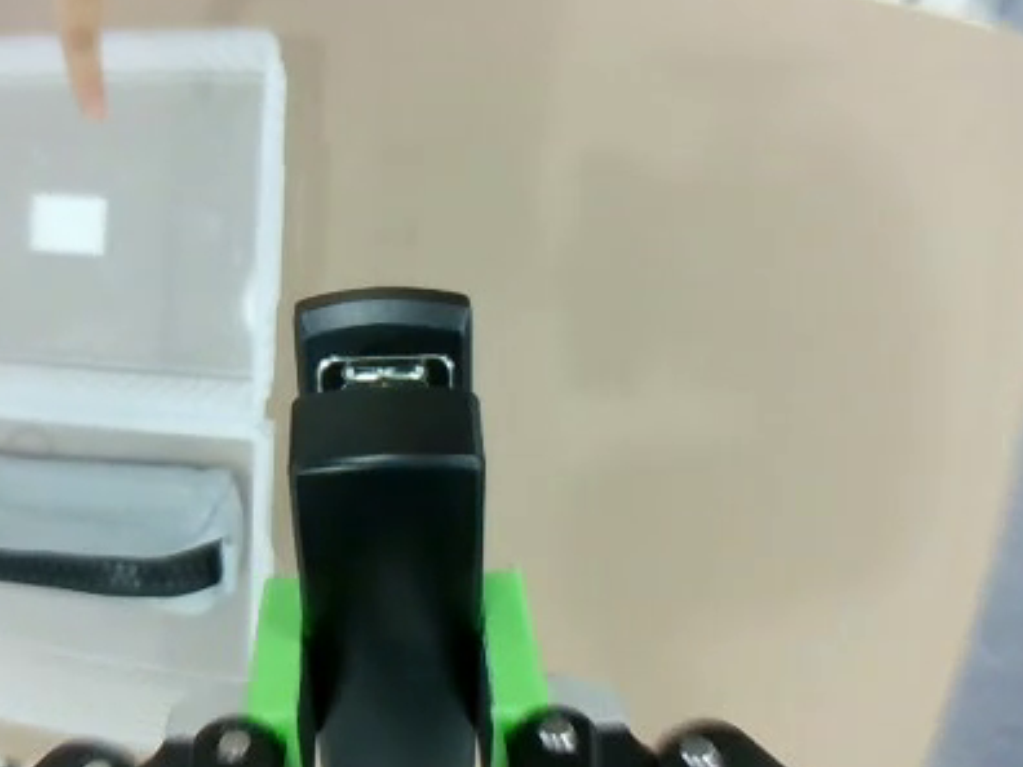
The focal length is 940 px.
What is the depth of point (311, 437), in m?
0.12
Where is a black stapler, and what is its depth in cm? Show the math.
Pixel: (388, 584)
Endpoints: (301, 585), (481, 581)
Apparent span = √((481 - 301)² + (585 - 581)²) = 180 px
True span ≈ 2.4 cm
Distance from the camera = focal length × true span / apparent span = 940 × 2.4 / 180 = 12.5 cm
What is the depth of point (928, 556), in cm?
54.8
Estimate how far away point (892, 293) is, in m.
0.53
